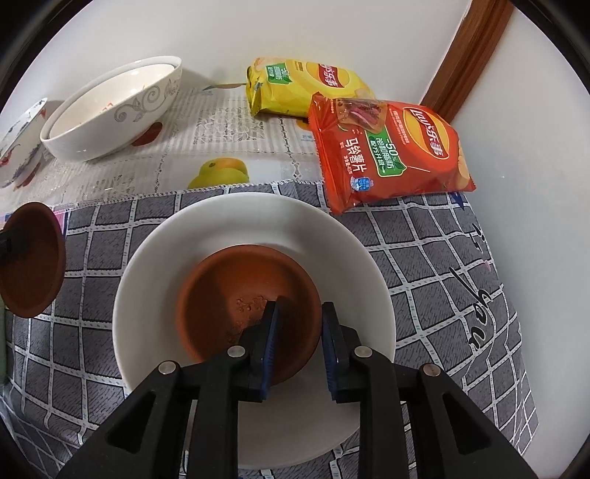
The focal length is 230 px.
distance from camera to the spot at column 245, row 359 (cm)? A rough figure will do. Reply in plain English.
The camera sees the spot at column 245, row 359 at a depth of 7 cm.

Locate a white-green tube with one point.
I don't see a white-green tube.

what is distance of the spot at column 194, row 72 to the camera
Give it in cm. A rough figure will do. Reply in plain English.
The photo places the spot at column 194, row 72 at a depth of 24 cm.

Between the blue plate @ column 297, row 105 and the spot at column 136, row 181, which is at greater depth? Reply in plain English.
There isn't a blue plate in this view.

